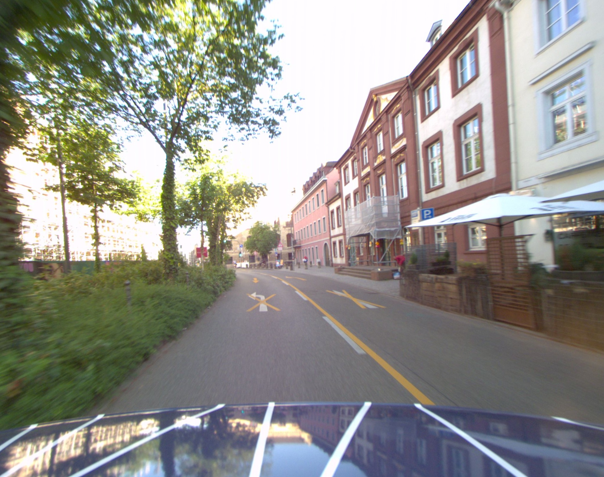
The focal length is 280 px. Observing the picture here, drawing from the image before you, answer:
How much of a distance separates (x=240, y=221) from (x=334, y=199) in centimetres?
1092

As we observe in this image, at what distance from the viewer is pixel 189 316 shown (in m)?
6.55

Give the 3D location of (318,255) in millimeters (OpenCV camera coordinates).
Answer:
(2181, 2645, 42680)

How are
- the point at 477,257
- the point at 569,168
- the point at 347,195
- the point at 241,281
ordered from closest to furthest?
the point at 569,168, the point at 477,257, the point at 241,281, the point at 347,195

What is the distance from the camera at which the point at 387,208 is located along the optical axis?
2113 cm

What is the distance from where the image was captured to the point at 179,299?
6550 millimetres

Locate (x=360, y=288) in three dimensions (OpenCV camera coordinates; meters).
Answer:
(2.87, 2.61, 14.71)

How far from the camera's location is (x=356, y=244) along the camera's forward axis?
27341 mm

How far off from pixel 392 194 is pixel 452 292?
12594 millimetres

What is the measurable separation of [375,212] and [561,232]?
901 centimetres

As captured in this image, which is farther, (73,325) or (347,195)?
(347,195)

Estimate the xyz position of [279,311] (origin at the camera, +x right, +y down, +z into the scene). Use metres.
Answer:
(-0.77, 2.35, 8.91)

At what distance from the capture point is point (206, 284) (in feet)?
38.5

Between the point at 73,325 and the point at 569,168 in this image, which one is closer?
the point at 73,325

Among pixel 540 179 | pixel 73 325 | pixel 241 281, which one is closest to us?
pixel 73 325

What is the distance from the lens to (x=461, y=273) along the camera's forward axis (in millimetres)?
7405

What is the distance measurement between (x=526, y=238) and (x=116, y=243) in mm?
47721

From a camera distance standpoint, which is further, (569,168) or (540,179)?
(540,179)

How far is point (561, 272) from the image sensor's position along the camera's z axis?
510 centimetres

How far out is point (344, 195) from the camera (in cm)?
3033

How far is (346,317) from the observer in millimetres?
8050

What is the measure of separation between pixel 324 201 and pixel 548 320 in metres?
33.9

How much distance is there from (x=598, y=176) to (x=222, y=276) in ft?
45.1
